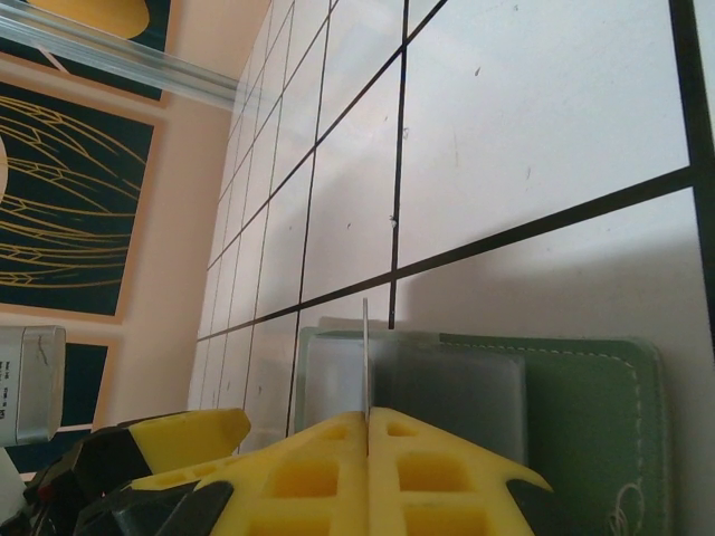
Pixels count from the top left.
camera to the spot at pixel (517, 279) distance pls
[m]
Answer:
0.107
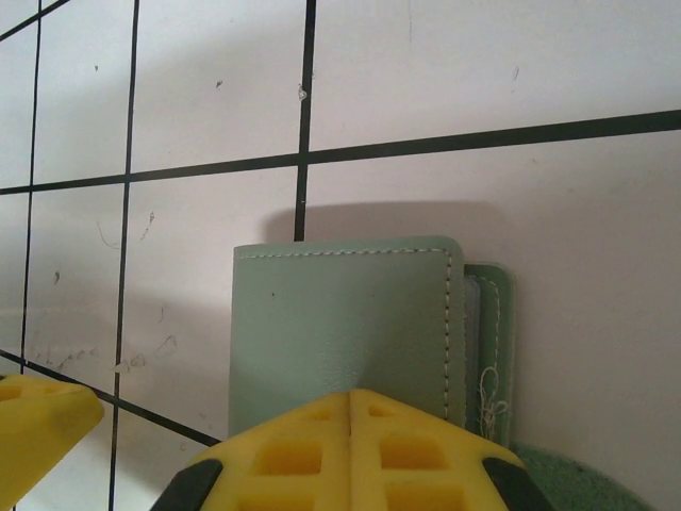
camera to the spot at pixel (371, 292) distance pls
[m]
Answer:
0.097
